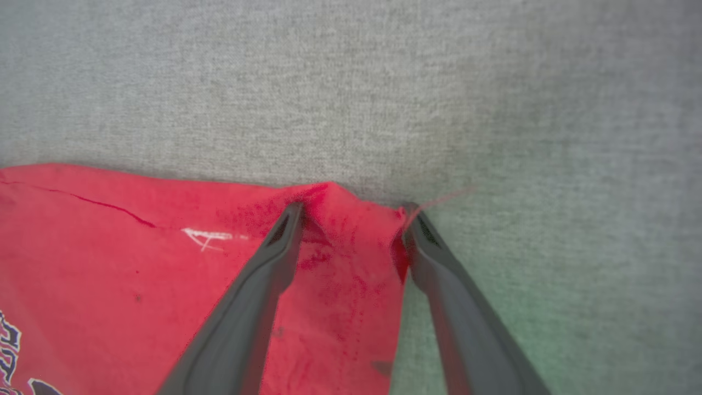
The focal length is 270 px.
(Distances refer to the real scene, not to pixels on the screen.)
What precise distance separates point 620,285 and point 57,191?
0.846ft

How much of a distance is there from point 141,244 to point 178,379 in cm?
10.8

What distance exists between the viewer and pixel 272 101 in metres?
0.101

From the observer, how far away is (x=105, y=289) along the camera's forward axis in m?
0.143

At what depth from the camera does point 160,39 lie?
11.2 cm

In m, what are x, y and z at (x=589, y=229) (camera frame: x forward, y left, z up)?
(0.080, -0.074, -0.011)

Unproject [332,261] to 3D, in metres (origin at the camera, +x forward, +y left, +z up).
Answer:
(0.106, 0.007, -0.027)

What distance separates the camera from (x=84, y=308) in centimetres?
14.9

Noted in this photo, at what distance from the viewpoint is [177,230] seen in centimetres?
12.5

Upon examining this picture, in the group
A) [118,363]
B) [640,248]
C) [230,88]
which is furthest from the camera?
[118,363]

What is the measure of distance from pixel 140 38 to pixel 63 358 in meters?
0.191

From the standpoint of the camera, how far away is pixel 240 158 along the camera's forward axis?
10.6 cm

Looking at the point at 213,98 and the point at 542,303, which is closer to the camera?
the point at 542,303

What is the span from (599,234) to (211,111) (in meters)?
0.143

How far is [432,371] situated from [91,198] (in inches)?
7.11

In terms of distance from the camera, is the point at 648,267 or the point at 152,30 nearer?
the point at 648,267

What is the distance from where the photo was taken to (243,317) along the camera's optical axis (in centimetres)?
6.6

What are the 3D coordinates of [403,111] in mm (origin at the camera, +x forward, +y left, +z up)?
(89, -18, 28)

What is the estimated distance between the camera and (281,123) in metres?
0.100

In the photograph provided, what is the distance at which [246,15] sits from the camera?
0.332ft

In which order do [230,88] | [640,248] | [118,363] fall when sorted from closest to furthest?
[640,248], [230,88], [118,363]

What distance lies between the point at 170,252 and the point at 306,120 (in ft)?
0.311

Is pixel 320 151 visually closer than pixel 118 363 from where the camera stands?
Yes
